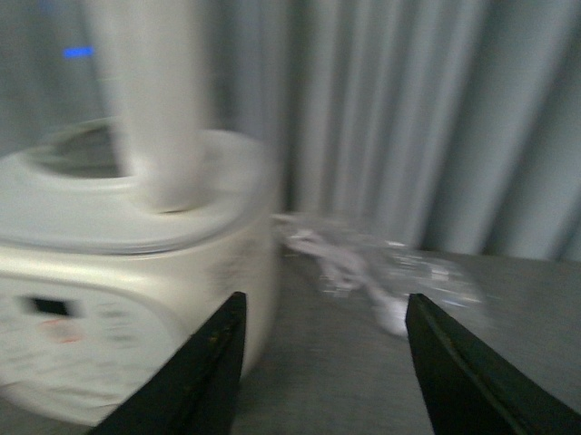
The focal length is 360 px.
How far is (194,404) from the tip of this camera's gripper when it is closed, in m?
0.047

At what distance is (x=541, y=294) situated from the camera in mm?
418

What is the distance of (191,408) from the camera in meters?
0.060

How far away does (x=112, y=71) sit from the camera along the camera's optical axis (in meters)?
0.167

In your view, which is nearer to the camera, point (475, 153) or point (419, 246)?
point (475, 153)

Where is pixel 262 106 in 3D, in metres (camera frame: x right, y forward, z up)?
(-0.031, 0.394, 0.126)

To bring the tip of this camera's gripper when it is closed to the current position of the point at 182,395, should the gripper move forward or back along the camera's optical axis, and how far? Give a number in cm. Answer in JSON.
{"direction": "back", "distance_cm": 3.8}

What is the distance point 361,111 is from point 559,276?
0.325 meters

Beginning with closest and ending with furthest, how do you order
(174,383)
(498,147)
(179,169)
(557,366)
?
(174,383)
(179,169)
(557,366)
(498,147)

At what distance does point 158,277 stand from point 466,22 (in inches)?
13.74

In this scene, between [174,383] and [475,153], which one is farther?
[475,153]

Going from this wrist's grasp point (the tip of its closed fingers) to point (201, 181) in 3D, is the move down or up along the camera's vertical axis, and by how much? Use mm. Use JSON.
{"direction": "up", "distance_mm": 46}

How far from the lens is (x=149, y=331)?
20.2 centimetres

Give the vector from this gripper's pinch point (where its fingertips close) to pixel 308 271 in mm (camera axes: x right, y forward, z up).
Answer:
(12, 333, -37)

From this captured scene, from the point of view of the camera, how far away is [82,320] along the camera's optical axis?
0.202 metres

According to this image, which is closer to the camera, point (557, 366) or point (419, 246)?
point (557, 366)

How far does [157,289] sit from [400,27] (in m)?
0.317

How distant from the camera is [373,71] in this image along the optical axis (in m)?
0.364

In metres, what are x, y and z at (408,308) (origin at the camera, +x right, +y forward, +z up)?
(0.033, 0.101, -0.024)

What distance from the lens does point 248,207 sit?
22.9cm

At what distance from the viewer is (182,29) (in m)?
0.158

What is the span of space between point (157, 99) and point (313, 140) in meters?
0.263

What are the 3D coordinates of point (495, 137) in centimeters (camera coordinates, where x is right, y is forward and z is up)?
(23.5, 41.4, 9.8)

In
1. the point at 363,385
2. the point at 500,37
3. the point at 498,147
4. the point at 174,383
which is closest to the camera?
the point at 174,383

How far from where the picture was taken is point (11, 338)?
0.217 metres

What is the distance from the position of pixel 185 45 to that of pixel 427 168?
336 millimetres

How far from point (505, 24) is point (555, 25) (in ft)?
0.140
